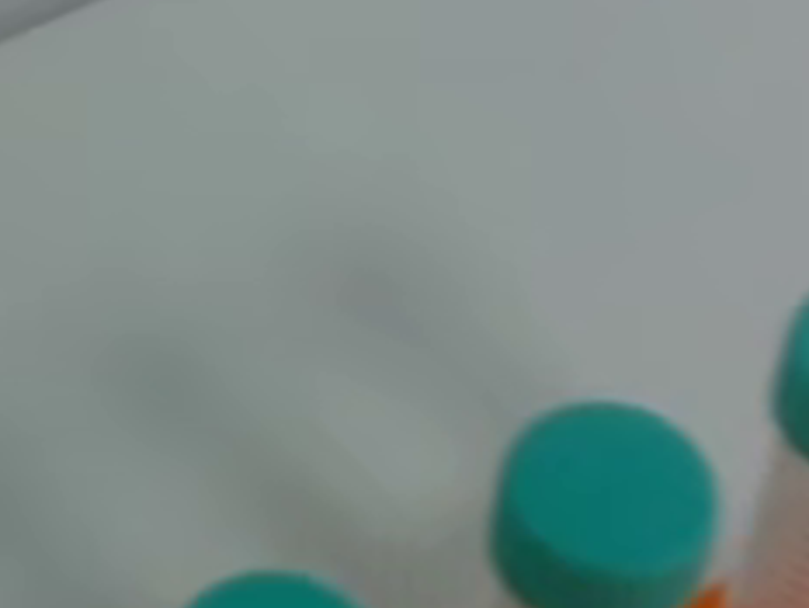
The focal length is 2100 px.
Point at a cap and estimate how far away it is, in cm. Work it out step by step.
Pixel: (598, 533)
Edges: (494, 517), (713, 517)
Apparent size = 713 − 494 = 219 px
Real size ≈ 1.9 cm
Depth = focal length × real size ÷ apparent size = 2100 × 1.9 ÷ 219 = 18.2 cm
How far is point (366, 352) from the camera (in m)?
0.36
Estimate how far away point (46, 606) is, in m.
0.33
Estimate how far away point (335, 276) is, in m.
0.37
